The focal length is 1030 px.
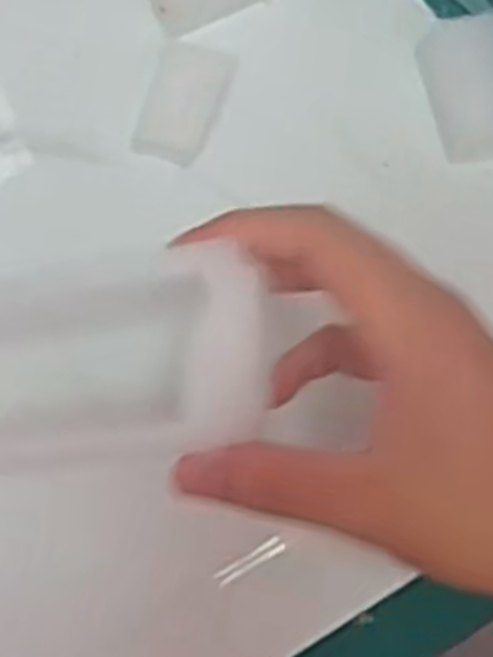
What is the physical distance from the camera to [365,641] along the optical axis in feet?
1.246

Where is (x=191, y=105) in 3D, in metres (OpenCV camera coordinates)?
(-0.023, -0.094, 0.424)

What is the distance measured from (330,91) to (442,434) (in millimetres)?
193

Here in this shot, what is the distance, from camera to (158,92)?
424 mm

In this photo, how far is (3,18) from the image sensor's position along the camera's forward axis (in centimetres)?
44.0

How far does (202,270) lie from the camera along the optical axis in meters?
0.306

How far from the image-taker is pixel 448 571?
299 millimetres

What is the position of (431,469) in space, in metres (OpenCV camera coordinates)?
(0.050, 0.037, 0.293)

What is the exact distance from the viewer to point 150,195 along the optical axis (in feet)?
1.365

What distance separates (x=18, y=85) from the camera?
0.429 metres

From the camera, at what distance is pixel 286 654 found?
37.6 centimetres

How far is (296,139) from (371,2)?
7.7 cm

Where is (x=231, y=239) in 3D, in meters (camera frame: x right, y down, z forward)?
(-0.005, -0.027, 0.305)

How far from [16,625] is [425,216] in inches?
8.65

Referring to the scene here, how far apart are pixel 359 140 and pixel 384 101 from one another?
0.021 meters

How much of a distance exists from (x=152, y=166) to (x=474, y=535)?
200 millimetres

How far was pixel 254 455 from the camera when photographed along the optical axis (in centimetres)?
29.7
